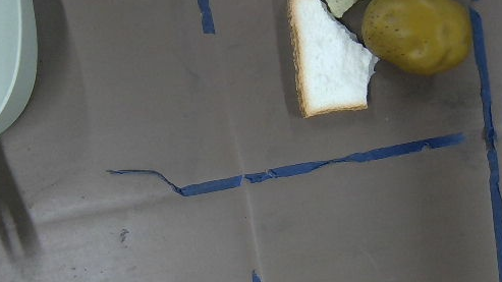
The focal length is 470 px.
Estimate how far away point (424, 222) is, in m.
0.45
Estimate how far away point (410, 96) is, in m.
0.43
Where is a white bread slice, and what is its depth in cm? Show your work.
Position in the image: (333, 65)
Endpoints: (293, 53), (362, 45)
Apparent size = sqrt((362 - 293)^2 + (53 - 45)^2) = 69 px
Real size: about 6.0 cm
Depth = focal length * real size / apparent size = 470 * 6.0 / 69 = 40.9 cm
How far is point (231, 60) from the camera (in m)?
0.43
